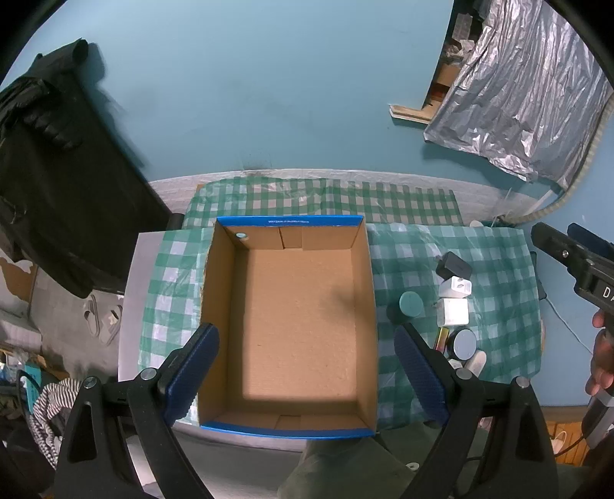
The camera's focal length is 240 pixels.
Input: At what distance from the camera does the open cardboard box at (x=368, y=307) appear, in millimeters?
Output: 300mm.
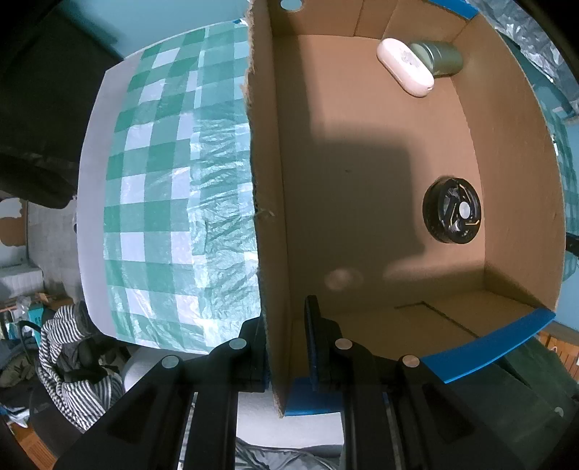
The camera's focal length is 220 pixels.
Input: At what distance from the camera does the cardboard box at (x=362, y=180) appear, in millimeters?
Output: 169mm.
